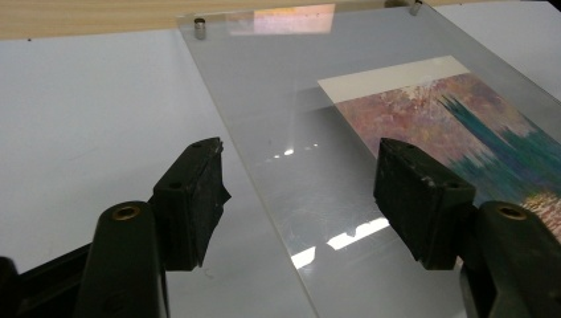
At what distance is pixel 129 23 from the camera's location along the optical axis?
220 millimetres

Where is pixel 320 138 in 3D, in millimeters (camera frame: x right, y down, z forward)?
(27, -14, 196)

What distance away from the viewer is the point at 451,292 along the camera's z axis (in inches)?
6.66

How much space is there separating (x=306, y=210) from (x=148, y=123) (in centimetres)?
10.6

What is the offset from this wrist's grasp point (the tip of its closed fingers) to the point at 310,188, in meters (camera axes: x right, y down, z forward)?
(0.009, 0.011, 0.063)

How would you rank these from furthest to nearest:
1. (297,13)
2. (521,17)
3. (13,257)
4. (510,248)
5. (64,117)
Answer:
(521,17)
(297,13)
(64,117)
(13,257)
(510,248)

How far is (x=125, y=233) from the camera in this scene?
6.2 cm

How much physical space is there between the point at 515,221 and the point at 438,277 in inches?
4.95

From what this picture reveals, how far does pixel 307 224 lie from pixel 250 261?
0.039 meters

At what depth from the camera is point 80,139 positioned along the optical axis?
0.510 ft

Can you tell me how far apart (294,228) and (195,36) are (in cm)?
15.4

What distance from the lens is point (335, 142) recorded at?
197 mm

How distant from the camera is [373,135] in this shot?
6.41 inches

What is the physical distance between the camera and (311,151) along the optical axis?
18.9 centimetres

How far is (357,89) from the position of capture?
0.185 m

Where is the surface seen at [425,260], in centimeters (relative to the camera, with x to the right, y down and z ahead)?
(4.1, 2.8, 8.0)

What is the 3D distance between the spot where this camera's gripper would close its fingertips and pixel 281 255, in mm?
61

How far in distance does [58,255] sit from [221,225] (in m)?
0.074

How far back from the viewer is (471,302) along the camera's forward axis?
67 millimetres

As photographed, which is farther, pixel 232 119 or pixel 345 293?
pixel 232 119

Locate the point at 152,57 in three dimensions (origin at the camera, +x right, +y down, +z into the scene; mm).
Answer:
(-86, -68, 191)

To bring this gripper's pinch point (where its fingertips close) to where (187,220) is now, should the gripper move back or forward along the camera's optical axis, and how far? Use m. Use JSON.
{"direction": "back", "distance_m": 0.041}

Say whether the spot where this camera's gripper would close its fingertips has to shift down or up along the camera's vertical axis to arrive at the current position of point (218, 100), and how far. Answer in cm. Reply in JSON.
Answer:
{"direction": "up", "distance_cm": 4.6}

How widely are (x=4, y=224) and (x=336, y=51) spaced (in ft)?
0.778

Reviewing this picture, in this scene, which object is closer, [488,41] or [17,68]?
[17,68]

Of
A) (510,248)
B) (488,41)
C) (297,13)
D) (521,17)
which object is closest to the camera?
(510,248)
